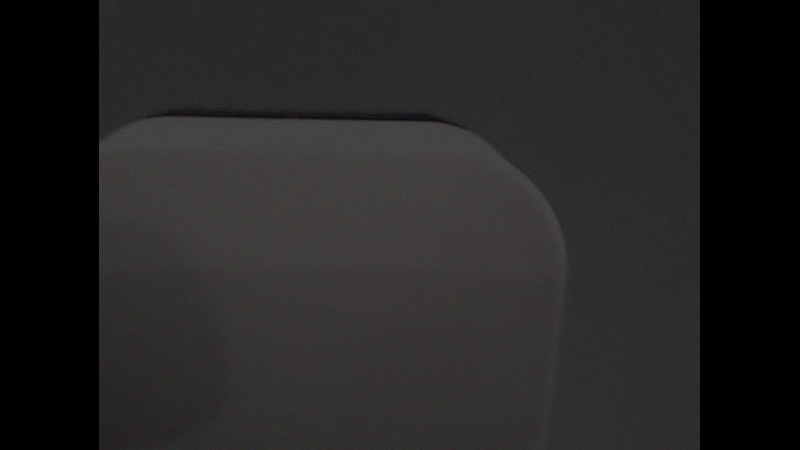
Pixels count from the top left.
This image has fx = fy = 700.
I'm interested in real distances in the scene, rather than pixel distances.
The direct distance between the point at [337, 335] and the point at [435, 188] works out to 0.7 inches.
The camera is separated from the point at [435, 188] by 2.7 inches.
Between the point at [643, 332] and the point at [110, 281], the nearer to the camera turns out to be the point at [110, 281].
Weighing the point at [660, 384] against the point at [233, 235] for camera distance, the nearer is the point at [233, 235].
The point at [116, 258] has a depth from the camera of 2.7 inches.
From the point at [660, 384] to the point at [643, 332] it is 0.8 inches.
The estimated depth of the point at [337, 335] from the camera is 2.8 inches.
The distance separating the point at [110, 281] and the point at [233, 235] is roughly 0.5 inches.
